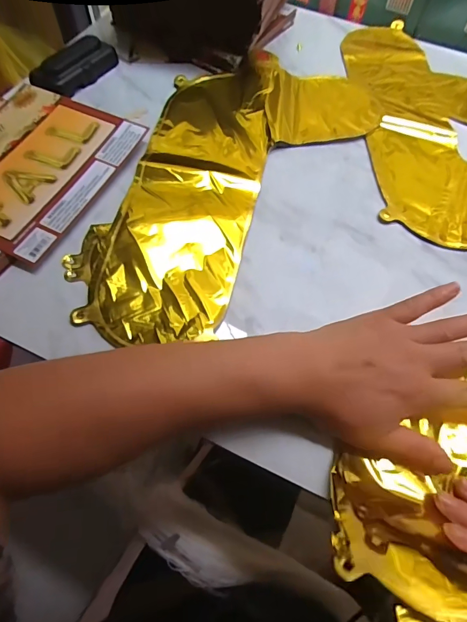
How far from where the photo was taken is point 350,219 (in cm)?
38.3

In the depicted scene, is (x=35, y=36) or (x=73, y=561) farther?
(x=35, y=36)

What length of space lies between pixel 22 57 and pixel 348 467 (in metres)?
0.944

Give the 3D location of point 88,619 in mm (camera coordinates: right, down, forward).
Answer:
(-150, 318, 406)

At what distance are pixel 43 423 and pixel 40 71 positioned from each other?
0.426 m

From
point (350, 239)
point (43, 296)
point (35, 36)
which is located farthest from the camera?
point (35, 36)

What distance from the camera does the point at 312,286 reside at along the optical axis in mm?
348

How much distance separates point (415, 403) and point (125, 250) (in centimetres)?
26.7

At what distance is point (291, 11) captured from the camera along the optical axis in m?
0.553

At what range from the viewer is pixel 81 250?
35.8 centimetres

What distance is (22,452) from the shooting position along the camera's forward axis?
194 mm

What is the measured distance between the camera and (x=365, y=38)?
0.543 m

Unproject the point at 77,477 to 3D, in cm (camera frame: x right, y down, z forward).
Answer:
(-8.3, 8.8, 20.9)

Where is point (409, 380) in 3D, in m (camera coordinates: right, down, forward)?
(0.121, 0.048, 0.270)

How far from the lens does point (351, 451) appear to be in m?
0.280

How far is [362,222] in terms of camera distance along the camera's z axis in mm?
383

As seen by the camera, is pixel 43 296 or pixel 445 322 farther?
pixel 43 296

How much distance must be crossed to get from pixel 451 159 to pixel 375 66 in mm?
179

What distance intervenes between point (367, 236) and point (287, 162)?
4.62 inches

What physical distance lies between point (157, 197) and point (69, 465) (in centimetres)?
26.2

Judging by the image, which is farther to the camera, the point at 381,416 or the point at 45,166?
the point at 45,166

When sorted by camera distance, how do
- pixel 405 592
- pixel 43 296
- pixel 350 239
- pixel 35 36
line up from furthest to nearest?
pixel 35 36, pixel 350 239, pixel 43 296, pixel 405 592

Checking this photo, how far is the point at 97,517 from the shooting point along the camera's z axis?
2.557 ft
